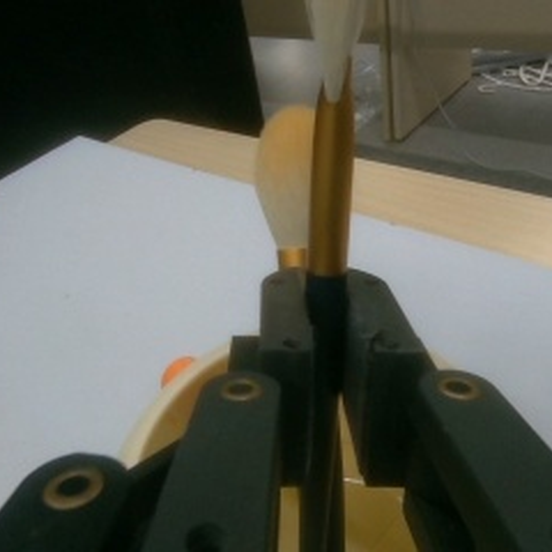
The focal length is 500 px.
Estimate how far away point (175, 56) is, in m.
1.20
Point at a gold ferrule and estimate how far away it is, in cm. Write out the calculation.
Location: (332, 159)
Endpoints: (326, 275), (336, 103)
Size in pixels = √((336 − 326)² + (275 − 103)²) = 172 px
Actual size ≈ 3.1 cm
Depth = focal length × actual size / size in pixels = 500 × 3.1 / 172 = 9.0 cm
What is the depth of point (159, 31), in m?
1.14
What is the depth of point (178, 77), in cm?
121.4
